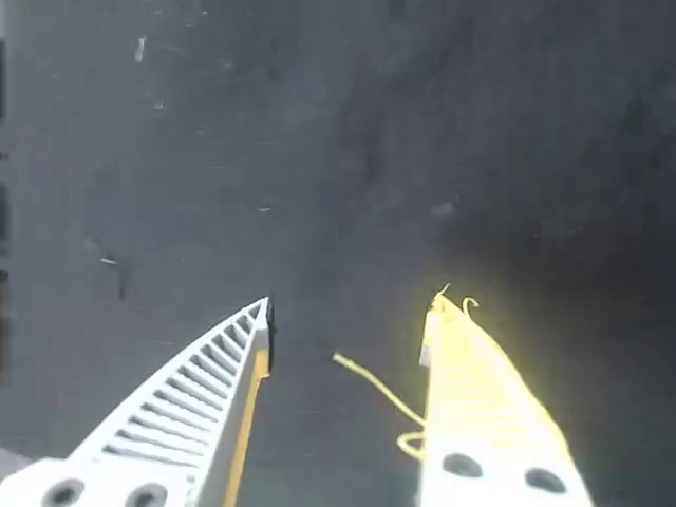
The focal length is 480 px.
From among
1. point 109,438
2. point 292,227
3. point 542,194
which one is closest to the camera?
point 109,438

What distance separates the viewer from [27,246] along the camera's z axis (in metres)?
0.309

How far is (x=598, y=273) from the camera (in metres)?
0.135

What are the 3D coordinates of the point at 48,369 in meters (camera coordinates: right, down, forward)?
(-0.180, 0.079, 0.313)

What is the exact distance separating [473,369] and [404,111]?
0.310 ft

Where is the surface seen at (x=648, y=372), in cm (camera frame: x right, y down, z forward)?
(8.7, 3.4, 13.0)

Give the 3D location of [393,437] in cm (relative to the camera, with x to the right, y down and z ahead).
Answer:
(2.5, 7.1, 17.9)

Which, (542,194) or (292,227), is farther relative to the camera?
(292,227)

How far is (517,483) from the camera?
73mm

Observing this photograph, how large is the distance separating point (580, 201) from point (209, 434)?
0.114 meters

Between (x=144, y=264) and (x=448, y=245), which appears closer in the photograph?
(x=448, y=245)

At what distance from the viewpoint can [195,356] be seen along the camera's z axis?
10.6cm

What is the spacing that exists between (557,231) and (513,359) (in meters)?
0.042

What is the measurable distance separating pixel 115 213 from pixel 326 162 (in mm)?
140

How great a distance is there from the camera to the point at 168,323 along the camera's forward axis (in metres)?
0.247

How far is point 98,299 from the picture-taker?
10.94 inches

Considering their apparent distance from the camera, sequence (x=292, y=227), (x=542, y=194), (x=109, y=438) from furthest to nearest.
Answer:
1. (x=292, y=227)
2. (x=542, y=194)
3. (x=109, y=438)

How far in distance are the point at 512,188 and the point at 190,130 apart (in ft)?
0.487

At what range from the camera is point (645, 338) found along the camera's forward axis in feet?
0.426

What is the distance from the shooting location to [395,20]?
0.162m

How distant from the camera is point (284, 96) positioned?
19.2 centimetres

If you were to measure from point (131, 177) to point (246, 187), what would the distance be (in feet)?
0.264
